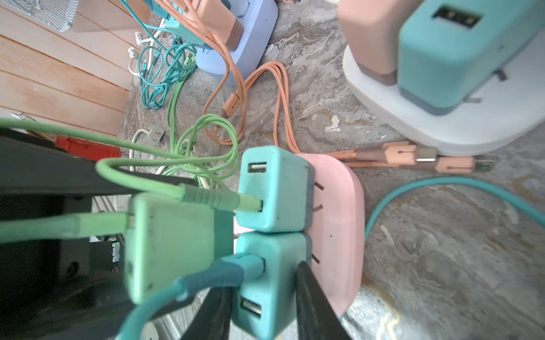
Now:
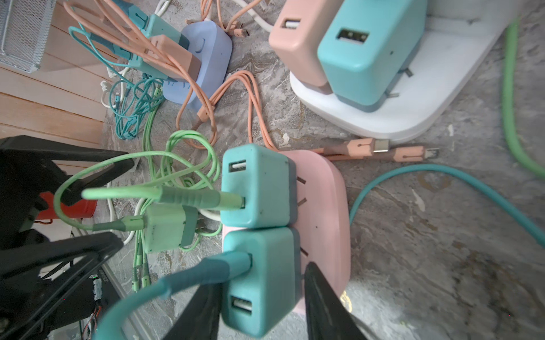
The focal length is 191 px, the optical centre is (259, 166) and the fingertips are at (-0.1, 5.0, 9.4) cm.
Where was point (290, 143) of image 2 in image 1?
[339, 127]
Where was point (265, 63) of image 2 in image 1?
[317, 34]
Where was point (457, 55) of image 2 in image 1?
out of view
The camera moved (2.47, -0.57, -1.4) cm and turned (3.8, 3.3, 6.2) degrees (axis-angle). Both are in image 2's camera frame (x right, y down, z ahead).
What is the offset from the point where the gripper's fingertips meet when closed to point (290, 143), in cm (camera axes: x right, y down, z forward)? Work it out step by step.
Same point in image 1: (339, 127)
Lens distortion: small
Corrected for the turn = (339, 127) rotated by (-3.8, -3.3, -6.2) degrees = (322, 133)
Disparity in x = 322 - 290 = 32 px
Pixels from centre = 322 - 259 = 63 px
Depth = (focal length * move right - pixels from centre * move ahead) / disparity = (191 * 2.47 - 63 * (-1.4)) / 32 = (471.77 - (-88.2)) / 32 = 559.97 / 32 = 17.5 cm
Right of the camera = (x - centre x) * depth / focal length = (290 - 259) * 17.5 / 191 = 2.8 cm
Down from the camera = (y - centre y) * depth / focal length = (143 - 166) * 17.5 / 191 = -2.1 cm
From the fingertips = (right, down, depth) - fingertips = (2.8, -2.1, 17.5) - (-0.1, 5.0, 9.4) = (2.9, -7.1, 8.1) cm
Would the fingertips close on that exact spot? no
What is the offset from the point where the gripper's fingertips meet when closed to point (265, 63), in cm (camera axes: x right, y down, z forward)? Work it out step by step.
Same point in image 1: (317, 34)
Lens distortion: small
Corrected for the turn = (317, 34) rotated by (-3.8, -3.3, -6.2) degrees = (290, 49)
Disparity in x = 290 - 265 = 25 px
Pixels from centre = 290 - 259 = 31 px
Depth = (focal length * move right - pixels from centre * move ahead) / disparity = (191 * 2.47 - 31 * (-1.4)) / 25 = (471.77 - (-43.4)) / 25 = 515.17 / 25 = 20.6 cm
Right of the camera: about 0.7 cm
Down from the camera: about -10.4 cm
From the fingertips = (right, down, depth) - fingertips = (0.7, -10.4, 20.6) - (-0.1, 5.0, 9.4) = (0.8, -15.4, 11.2) cm
Would the fingertips close on that exact spot? no
